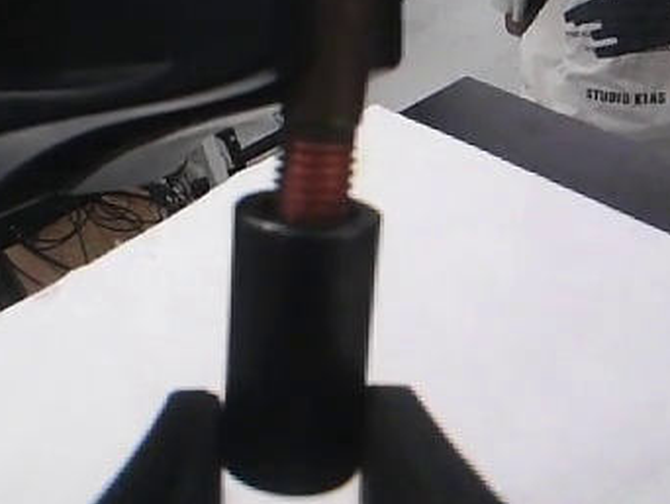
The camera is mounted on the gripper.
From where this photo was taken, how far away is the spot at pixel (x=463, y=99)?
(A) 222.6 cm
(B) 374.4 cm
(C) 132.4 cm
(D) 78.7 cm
(D) 78.7 cm

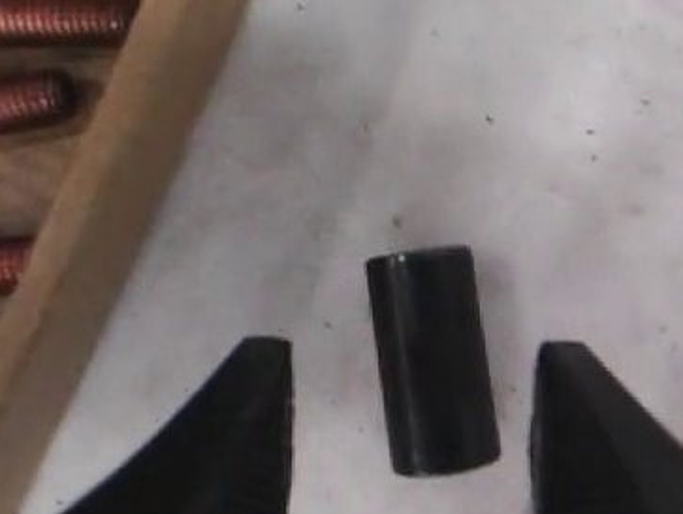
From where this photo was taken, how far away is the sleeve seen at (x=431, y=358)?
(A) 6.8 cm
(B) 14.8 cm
(B) 14.8 cm

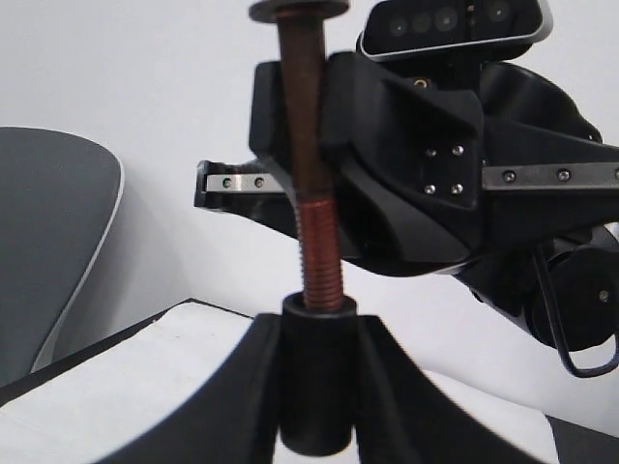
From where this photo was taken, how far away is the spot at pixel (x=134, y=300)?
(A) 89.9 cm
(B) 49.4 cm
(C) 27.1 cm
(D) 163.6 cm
(A) 89.9 cm

